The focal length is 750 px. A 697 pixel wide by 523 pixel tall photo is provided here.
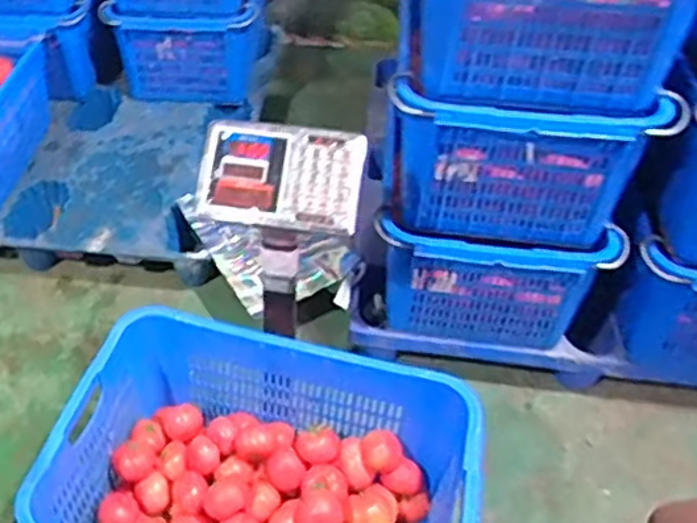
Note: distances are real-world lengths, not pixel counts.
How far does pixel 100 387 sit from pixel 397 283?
62.6cm

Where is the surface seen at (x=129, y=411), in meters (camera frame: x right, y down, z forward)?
(-0.415, 0.281, 1.404)

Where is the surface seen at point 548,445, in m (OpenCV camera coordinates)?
(0.393, 0.365, 1.627)

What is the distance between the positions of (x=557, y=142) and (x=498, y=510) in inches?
29.07

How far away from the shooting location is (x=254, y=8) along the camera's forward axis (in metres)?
2.12

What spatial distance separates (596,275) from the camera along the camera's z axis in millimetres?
1494

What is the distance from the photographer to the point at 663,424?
5.860ft

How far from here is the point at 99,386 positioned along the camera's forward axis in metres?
1.28

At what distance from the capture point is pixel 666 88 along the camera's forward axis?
1181 millimetres

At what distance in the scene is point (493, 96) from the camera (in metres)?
1.22

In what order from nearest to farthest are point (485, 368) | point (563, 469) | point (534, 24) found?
point (534, 24)
point (563, 469)
point (485, 368)

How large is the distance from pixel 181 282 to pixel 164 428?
613 millimetres

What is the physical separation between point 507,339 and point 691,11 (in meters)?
0.83

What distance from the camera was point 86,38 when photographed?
90.53 inches

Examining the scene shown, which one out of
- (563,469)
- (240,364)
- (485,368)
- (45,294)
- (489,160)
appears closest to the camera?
(489,160)

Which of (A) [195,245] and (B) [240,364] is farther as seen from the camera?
(A) [195,245]

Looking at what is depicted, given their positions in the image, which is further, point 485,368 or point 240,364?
point 485,368

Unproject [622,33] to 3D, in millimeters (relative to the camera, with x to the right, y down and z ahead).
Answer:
(386, -329, 1103)

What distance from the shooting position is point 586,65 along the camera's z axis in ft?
3.78

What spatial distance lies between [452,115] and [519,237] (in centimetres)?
32.5

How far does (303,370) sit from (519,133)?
1.870 feet

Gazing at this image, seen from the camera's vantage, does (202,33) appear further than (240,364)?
Yes

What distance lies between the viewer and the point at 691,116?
3.911 ft
